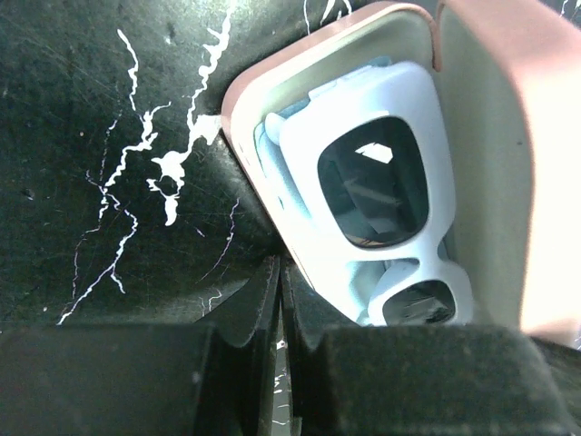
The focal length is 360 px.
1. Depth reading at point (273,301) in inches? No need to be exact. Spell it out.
Four inches
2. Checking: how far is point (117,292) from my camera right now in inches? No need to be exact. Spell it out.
Five inches
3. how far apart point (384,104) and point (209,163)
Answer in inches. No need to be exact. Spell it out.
Two inches
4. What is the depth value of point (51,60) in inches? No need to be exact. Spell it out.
Three inches
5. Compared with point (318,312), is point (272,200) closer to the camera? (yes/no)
No
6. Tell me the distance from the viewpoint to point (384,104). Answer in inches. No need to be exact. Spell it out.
Four inches
